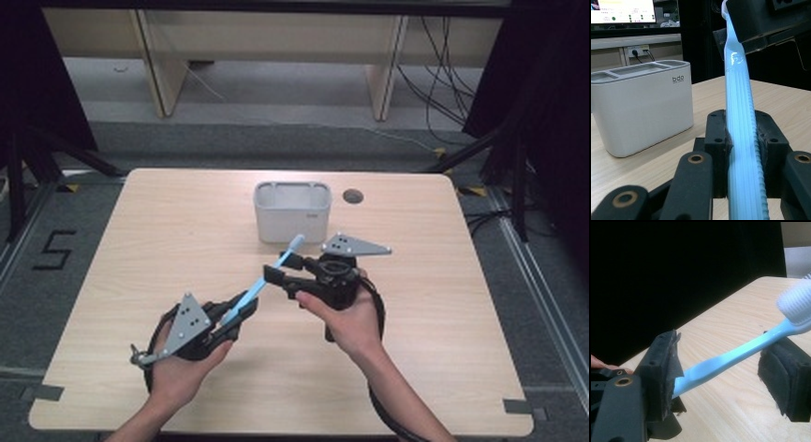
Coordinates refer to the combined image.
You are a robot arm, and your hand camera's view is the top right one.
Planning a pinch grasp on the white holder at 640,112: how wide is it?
Maybe 13.8 centimetres.
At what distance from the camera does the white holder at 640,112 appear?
Approximately 27.8 centimetres.
